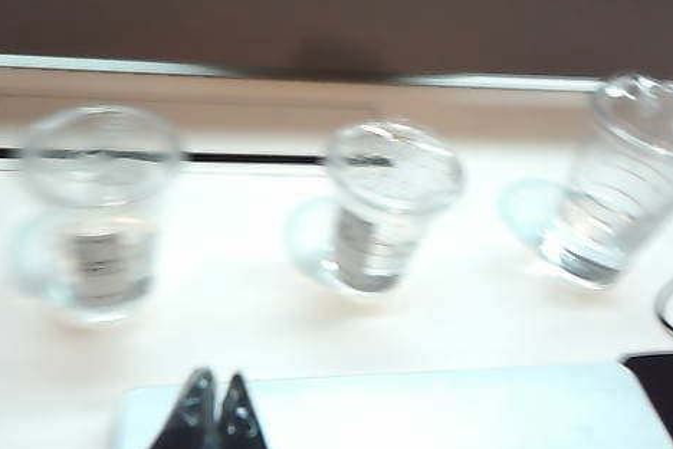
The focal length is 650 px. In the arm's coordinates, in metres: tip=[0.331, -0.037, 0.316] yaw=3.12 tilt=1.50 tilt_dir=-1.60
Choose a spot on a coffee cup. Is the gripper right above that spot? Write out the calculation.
Coffee cup: at (387, 207)
Going straight down, the gripper lands: below the image
Gap right in the image ≈ 0.086 m
Gap up in the image ≈ 0.260 m
Image right, in the arm's axes = (cos(yaw), sin(yaw)) = (cos(3.12), sin(3.12)) = (-1.000, 0.022)
Image up, in the arm's axes = (-sin(yaw), cos(yaw)) = (-0.022, -1.000)
Move = gap right × image right + gap up × image up = 0.086 × (-1.000, 0.022) + 0.260 × (-0.022, -1.000) = (-0.092, -0.258) m
Target = tip + move = (0.331, -0.037) + (-0.092, -0.258) = (0.239, -0.295) m
Distance to move = √((-0.092)² + (-0.258)²) = 0.274 m
Lined up (within 0.02 m)? 0.274 ≥ 0.02, so no
